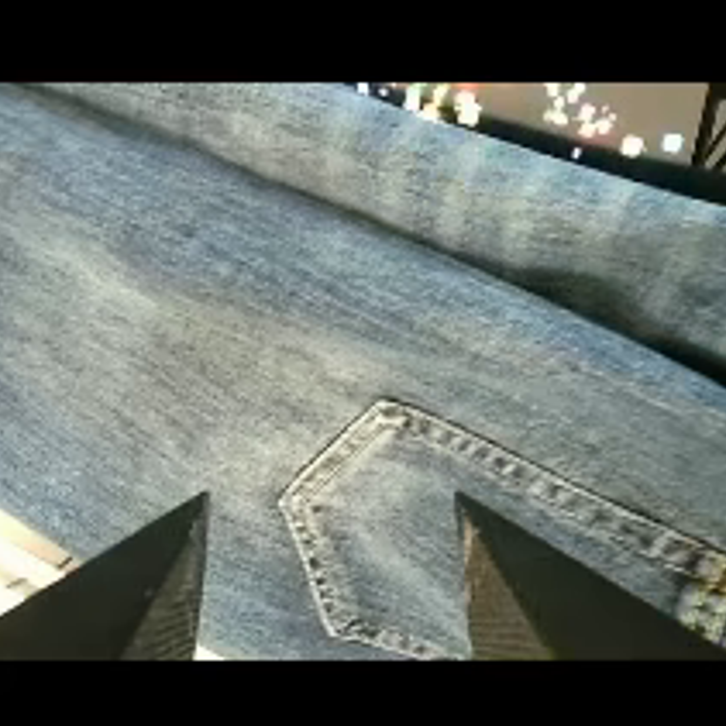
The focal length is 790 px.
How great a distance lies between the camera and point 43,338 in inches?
13.68

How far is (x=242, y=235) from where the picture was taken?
29.5 cm

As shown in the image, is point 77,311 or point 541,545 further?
point 77,311

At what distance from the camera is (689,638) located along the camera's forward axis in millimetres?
104

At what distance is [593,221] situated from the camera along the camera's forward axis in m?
0.249

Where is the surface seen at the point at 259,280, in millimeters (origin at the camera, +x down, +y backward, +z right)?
(-31, -299, -39)

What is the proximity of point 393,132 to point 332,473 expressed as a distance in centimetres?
13.3

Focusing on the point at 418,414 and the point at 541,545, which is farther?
the point at 418,414

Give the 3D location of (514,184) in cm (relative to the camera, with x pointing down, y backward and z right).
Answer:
(-5.5, -25.4, 4.7)

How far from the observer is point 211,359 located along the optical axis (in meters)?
0.321

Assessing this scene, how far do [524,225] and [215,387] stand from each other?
0.141m

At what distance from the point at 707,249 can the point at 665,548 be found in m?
0.101

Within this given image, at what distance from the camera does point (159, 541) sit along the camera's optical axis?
0.441 feet

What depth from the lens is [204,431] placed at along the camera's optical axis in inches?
13.15

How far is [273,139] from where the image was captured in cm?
28.0

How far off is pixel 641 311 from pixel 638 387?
2.5 cm

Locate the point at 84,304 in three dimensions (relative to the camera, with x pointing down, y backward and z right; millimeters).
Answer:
(-25, -334, -120)

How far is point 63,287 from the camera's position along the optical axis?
334mm

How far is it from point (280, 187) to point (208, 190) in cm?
3.0

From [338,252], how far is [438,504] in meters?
0.103
